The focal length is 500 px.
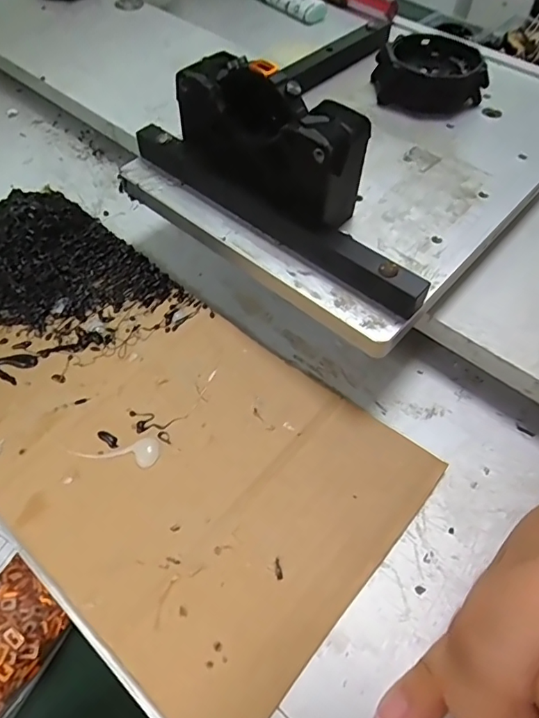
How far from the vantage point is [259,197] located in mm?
204

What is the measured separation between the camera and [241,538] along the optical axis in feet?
0.56

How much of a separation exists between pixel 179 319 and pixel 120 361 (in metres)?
0.03

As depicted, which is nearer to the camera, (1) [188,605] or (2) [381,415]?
(1) [188,605]

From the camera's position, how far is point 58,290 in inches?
8.91

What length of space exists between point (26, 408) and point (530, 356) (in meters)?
0.20

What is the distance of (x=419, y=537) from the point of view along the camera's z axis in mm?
177

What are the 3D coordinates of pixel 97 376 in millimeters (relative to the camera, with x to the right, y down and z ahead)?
(-71, 7, 204)

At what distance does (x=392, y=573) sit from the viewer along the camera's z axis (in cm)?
17.0

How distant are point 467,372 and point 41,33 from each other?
0.35m

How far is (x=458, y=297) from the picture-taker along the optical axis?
210 mm

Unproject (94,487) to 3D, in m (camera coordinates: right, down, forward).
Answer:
(-0.063, 0.046, 0.179)

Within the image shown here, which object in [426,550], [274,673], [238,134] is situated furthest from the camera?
[238,134]

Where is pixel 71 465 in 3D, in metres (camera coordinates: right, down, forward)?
(-0.072, 0.039, 0.183)

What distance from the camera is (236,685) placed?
0.15 meters

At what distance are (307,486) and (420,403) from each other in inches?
2.46

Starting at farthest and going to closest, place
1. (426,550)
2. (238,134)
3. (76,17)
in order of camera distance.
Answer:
(76,17), (238,134), (426,550)

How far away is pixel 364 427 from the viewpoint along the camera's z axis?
0.20 m

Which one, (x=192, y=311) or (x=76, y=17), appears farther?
(x=76, y=17)

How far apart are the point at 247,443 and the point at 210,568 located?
46 millimetres

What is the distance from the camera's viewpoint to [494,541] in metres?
0.18

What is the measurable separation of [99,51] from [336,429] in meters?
0.30

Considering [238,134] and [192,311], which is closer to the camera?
[238,134]
